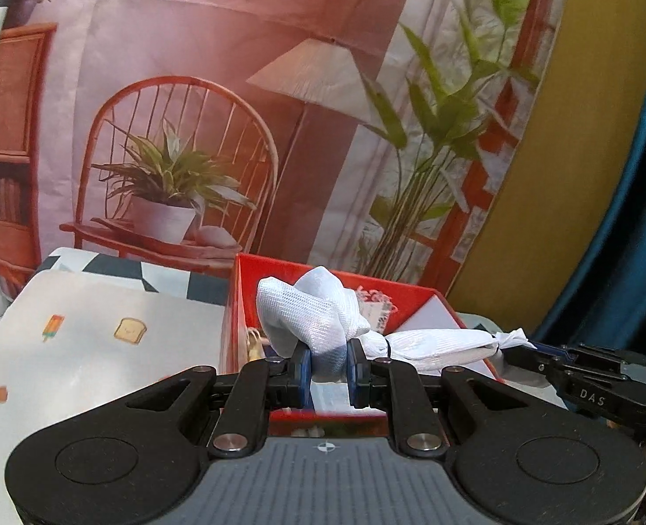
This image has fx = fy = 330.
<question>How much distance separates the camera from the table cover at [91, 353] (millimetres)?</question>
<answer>Its depth is about 315 mm.</answer>
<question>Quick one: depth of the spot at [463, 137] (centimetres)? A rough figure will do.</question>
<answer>61 cm from the camera.</answer>
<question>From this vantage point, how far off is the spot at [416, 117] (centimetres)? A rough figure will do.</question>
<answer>Approximately 59 cm.</answer>
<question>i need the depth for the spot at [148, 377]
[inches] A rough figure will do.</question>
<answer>Maybe 13 in.</answer>
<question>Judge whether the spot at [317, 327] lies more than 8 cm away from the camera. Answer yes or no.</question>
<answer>Yes.</answer>
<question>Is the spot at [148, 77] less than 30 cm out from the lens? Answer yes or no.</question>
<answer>No.</answer>
